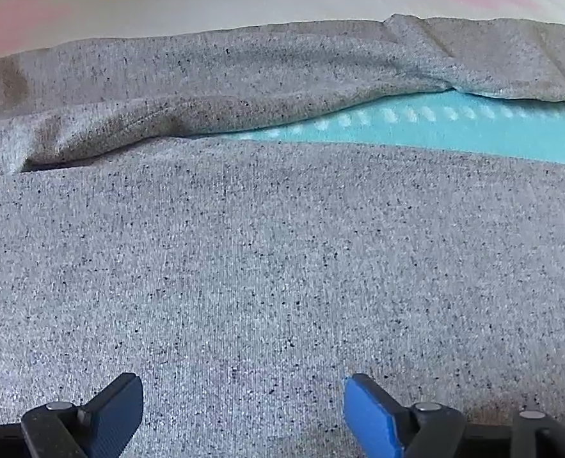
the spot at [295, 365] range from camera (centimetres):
21.1
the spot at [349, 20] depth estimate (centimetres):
43.5
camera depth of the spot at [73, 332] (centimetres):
21.5
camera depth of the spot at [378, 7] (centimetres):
48.0
